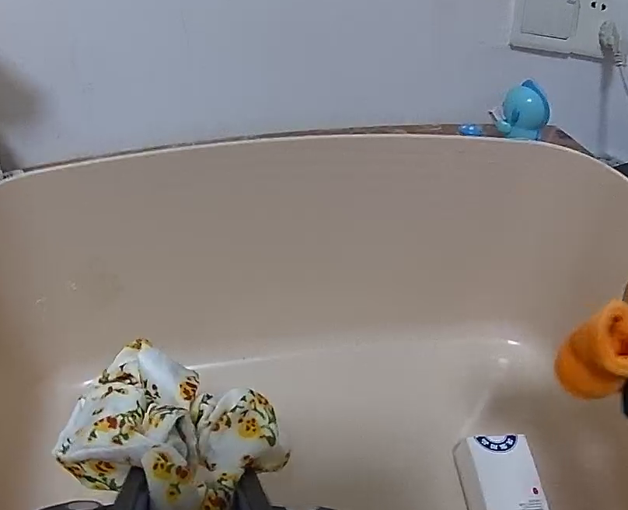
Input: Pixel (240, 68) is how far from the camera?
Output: Roughly 19.7 in from the viewpoint.
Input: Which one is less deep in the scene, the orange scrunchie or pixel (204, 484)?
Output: Should be pixel (204, 484).
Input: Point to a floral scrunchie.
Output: (170, 434)
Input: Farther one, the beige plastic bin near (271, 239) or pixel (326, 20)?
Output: I think pixel (326, 20).
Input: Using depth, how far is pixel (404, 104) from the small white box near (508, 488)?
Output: That's roughly 16.7 in.
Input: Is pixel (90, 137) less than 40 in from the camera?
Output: Yes.
